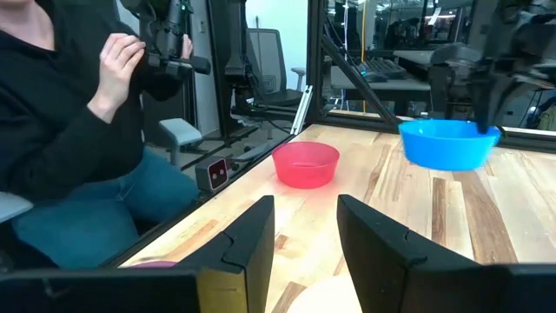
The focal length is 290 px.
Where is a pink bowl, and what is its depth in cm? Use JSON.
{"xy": [306, 159], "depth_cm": 55.0}
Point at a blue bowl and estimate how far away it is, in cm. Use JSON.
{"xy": [446, 146], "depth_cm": 32.9}
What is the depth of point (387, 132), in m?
0.729
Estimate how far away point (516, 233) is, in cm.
36.5
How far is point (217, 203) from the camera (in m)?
0.439
